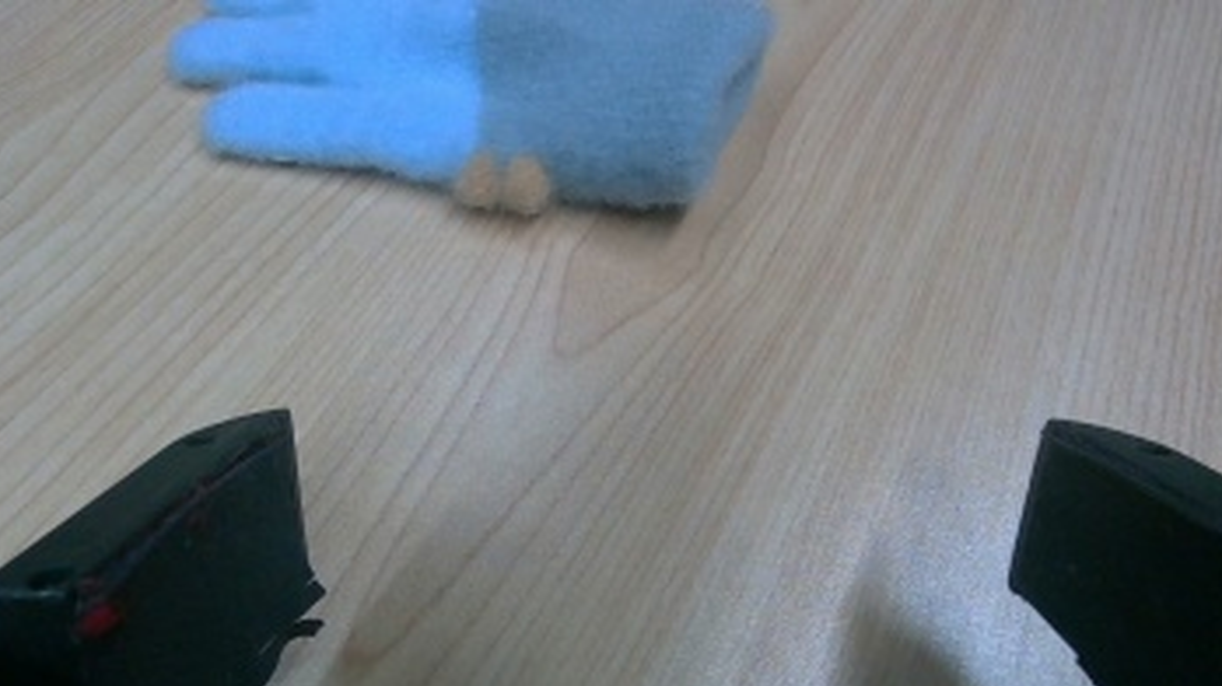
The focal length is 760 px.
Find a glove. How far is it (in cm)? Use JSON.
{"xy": [523, 99], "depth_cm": 14.6}
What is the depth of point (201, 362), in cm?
13.0
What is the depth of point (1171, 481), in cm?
7.0
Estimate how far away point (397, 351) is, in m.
0.132
